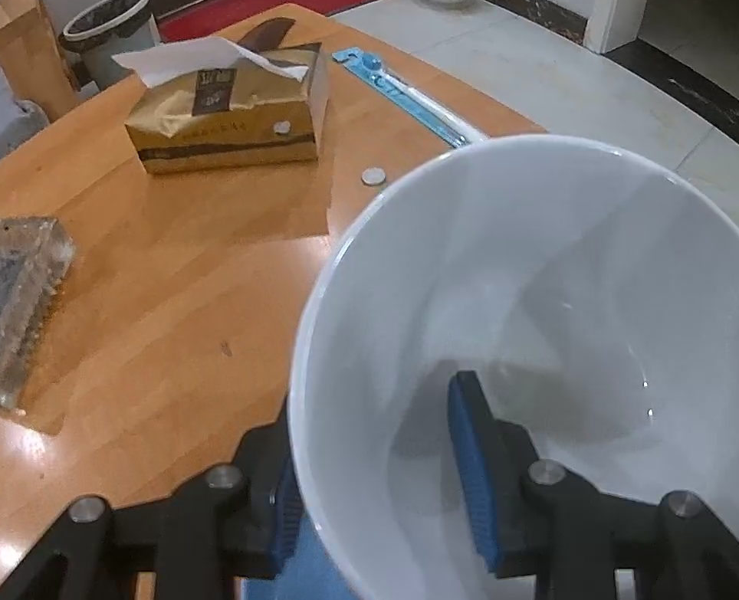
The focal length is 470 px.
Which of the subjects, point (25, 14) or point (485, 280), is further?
point (25, 14)

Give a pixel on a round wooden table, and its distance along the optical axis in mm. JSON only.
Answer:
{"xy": [141, 283], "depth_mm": 315}

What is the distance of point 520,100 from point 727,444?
1.220m

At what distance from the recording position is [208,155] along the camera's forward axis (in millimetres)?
348

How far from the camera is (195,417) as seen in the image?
26.1 centimetres

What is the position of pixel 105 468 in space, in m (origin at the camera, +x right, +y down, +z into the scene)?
(-0.163, 0.107, 0.244)

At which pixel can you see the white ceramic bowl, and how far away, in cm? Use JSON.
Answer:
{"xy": [547, 329], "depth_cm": 13.7}

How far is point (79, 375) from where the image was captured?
0.910 feet

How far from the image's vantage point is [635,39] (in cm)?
132.5

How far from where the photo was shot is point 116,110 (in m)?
0.438

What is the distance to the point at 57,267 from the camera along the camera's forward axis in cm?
30.4

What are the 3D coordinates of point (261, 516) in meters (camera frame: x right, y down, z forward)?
(-0.019, 0.039, 0.077)

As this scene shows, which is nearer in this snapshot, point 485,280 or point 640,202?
point 640,202

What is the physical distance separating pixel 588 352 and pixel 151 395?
0.249 meters

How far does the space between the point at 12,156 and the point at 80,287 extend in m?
0.275

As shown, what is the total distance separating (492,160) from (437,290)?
0.125ft

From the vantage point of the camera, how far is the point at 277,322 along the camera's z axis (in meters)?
0.292

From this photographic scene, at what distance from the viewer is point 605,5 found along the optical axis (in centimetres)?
111.8

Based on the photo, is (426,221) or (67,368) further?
(67,368)
